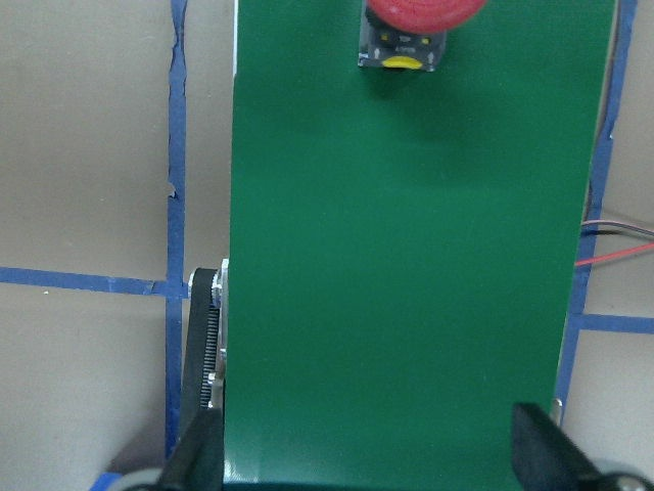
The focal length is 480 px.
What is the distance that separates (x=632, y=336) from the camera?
0.918 ft

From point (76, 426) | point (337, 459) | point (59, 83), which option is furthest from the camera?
point (76, 426)

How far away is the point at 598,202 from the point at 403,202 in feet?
0.445

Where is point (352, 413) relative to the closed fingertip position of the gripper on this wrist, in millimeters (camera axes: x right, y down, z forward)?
(-1, 20, 60)

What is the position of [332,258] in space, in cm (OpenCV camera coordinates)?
(0.1, 0.6, 20.7)

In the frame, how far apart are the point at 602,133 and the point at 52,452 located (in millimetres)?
392

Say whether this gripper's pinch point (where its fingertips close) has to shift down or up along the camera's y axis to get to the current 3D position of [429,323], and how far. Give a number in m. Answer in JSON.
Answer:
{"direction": "up", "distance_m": 0.023}

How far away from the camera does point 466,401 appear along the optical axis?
8.49 inches

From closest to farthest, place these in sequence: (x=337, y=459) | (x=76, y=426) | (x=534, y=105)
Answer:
(x=534, y=105), (x=337, y=459), (x=76, y=426)

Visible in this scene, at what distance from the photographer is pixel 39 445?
31.3 cm

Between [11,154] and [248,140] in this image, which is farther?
[11,154]

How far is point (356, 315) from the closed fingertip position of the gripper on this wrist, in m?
0.058

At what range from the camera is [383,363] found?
0.215 meters

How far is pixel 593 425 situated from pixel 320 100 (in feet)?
0.840

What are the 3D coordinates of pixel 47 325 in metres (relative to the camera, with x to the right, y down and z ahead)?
(-0.177, 0.050, 0.297)

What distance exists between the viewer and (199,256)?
0.931 ft

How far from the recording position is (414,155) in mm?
198

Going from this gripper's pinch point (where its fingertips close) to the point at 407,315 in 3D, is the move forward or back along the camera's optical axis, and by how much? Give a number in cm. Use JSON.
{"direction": "forward", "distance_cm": 5.1}

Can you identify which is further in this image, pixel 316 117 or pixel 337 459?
pixel 337 459

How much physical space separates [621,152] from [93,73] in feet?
0.976

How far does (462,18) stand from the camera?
14.0 cm

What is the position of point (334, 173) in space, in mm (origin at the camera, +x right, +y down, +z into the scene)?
(2, -31, 201)

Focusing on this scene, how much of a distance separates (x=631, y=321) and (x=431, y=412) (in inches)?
5.75

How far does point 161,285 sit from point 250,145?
0.131m

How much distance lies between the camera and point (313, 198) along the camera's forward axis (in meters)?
0.203

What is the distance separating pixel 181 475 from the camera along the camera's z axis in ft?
0.362
